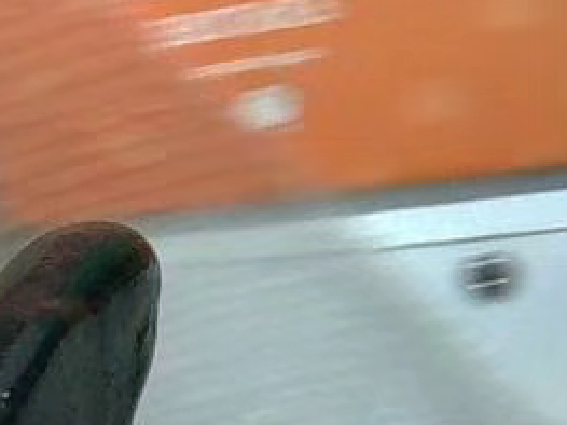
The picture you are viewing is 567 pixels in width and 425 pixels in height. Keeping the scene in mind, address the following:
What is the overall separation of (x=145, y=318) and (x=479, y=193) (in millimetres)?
260

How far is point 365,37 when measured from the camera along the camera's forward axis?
32.0 cm

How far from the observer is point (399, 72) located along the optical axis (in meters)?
0.323

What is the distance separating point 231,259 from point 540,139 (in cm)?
13.8

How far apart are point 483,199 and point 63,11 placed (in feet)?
0.577

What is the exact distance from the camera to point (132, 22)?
339mm

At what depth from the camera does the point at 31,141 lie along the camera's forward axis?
1.225 feet

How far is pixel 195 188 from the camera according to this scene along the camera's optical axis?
1.199 feet

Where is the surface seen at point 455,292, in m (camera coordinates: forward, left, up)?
(0.362, -0.072, -0.033)

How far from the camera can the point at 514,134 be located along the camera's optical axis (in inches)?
12.85

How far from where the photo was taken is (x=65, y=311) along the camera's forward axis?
76mm

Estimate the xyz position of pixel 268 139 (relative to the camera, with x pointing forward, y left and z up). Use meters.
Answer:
(0.348, 0.005, 0.029)

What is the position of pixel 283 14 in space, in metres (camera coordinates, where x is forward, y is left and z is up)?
(0.323, 0.000, 0.072)

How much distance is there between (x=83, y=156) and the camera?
0.371 metres

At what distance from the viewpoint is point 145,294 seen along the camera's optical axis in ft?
0.322

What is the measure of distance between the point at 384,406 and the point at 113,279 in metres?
0.327

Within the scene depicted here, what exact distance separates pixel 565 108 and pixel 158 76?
0.155m
